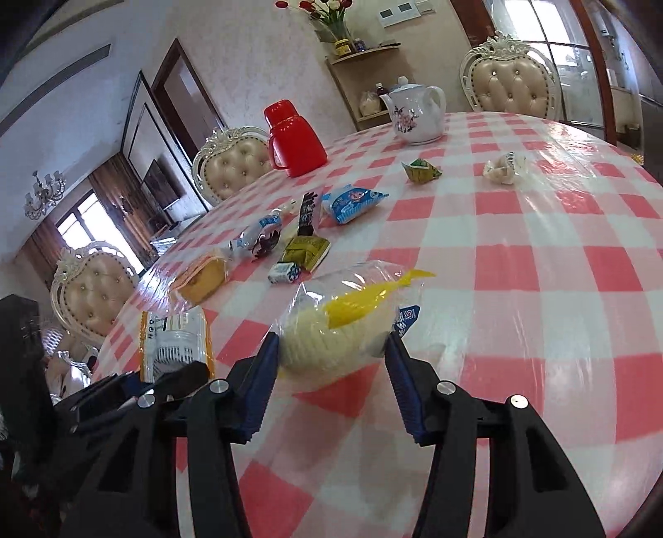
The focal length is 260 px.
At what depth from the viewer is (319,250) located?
11.82 inches

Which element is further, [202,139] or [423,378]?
[202,139]

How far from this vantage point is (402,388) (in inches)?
3.36

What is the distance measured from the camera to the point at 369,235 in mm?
298

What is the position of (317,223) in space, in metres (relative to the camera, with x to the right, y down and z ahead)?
(-0.020, -0.068, 0.333)

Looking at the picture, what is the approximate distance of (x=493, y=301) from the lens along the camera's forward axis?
0.524ft

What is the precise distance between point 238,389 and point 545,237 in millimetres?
261

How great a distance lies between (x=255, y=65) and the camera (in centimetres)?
110.9

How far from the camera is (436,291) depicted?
0.193 meters

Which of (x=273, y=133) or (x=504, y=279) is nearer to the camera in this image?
(x=504, y=279)

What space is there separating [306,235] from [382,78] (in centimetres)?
135.0

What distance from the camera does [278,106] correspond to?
1.964ft

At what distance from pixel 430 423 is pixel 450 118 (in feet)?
2.894

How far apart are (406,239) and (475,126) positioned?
50.8 cm

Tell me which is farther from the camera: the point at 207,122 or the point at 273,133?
the point at 207,122

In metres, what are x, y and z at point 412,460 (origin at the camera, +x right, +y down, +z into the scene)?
(0.043, 0.100, 0.107)

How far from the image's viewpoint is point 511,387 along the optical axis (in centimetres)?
11.0

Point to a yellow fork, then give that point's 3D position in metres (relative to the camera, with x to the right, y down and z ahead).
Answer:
(360, 301), at (0.013, 0.012, 0.119)
